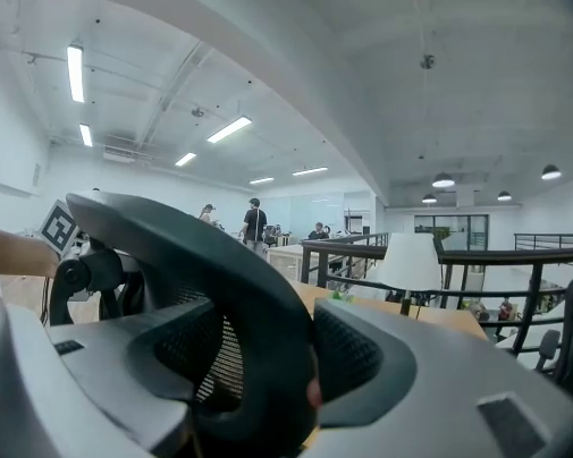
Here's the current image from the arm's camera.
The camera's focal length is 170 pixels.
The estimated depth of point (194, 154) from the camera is 145.2 in.
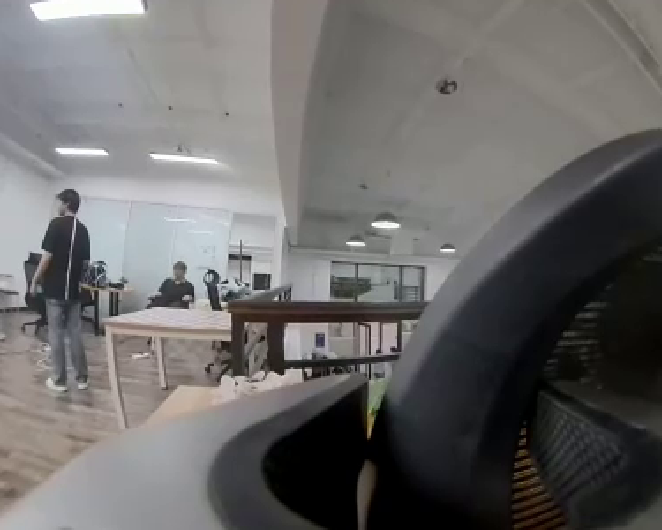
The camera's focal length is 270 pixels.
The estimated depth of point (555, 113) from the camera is 89.9 in.
